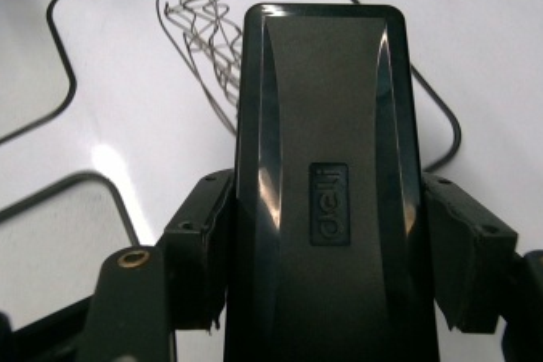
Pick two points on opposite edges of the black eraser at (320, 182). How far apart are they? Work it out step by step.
True span ≈ 4.2 cm
Edges: (236, 182), (420, 182)
Apparent span = 420 - 236 = 184 px
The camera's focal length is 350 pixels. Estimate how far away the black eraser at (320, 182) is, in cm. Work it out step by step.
Distance = focal length · true span / apparent span = 350 · 4.2 / 184 = 8.0 cm
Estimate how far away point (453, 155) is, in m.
0.166
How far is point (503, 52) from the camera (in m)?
0.187
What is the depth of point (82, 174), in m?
0.171
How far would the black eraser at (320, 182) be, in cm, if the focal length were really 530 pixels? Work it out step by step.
Distance = focal length · true span / apparent span = 530 · 4.2 / 184 = 12.1 cm
